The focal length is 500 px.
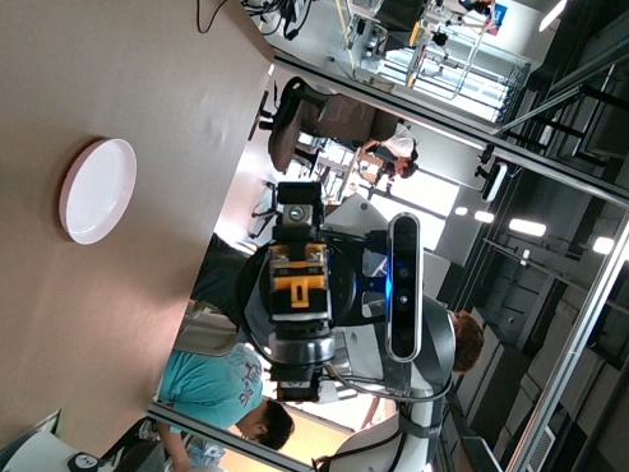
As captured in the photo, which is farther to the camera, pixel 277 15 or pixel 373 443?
pixel 277 15

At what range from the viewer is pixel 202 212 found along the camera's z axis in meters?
1.35

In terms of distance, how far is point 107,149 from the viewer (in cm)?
81.0

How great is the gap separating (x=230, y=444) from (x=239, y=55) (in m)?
1.12

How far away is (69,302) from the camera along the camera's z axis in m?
0.88

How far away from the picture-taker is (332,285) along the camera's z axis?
350 mm

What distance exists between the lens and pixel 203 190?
1.30 metres

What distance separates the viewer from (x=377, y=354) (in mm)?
367

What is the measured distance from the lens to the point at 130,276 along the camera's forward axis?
1081 mm

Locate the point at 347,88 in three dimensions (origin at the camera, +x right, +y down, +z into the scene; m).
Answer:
(0.100, -0.433, 1.478)

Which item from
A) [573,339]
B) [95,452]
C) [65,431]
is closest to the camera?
[65,431]

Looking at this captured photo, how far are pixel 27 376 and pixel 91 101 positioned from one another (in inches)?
18.46

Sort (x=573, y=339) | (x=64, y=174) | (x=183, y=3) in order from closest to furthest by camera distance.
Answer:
(x=64, y=174) < (x=183, y=3) < (x=573, y=339)

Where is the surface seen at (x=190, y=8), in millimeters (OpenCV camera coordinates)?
(-218, -403, 909)

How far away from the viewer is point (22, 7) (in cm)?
57.1

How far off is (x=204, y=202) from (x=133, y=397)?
578mm

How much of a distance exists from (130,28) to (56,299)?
17.66 inches

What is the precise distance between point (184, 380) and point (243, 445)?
62.2cm

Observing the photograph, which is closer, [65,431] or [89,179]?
[89,179]

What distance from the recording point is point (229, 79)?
3.896ft

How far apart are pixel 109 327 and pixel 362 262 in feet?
2.88

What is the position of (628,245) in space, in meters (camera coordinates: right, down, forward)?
(0.880, 0.026, 1.325)

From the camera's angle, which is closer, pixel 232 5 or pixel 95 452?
pixel 232 5
